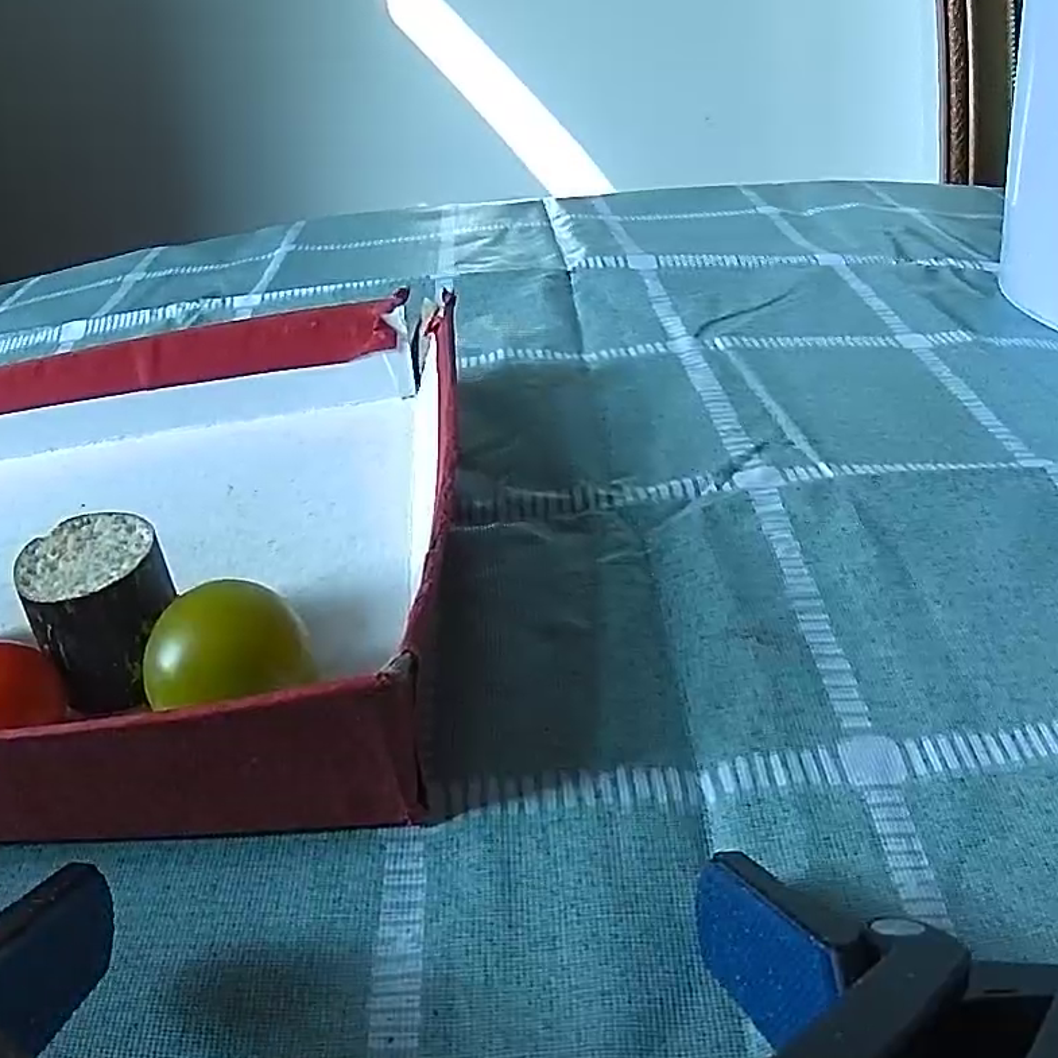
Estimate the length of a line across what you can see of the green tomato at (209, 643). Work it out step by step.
Real size ≈ 3.2 cm
Opposite edges: (143, 657), (303, 625)
Size in pixels = sqrt((303 - 143)^2 + (657 - 625)^2) = 163 px
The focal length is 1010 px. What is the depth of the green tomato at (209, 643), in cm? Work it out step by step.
Distance from the camera = focal length * real size / size in pixels = 1010 * 3.2 / 163 = 19.8 cm
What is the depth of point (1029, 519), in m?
0.230
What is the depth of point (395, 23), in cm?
95.0
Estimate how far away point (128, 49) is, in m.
1.041
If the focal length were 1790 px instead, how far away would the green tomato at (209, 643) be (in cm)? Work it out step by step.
Distance from the camera = focal length * real size / size in pixels = 1790 * 3.2 / 163 = 35.1 cm
